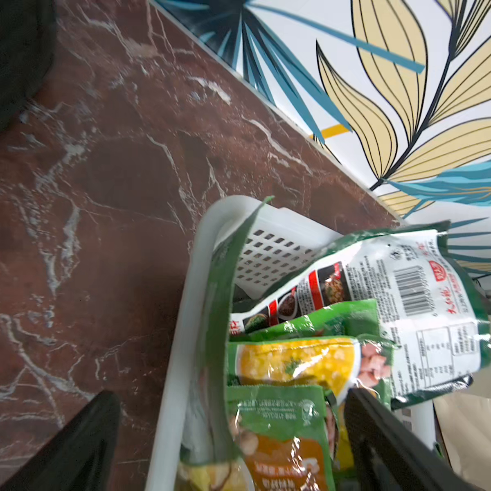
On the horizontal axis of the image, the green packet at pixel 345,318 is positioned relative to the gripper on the right.
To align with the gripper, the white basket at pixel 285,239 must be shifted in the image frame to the left.
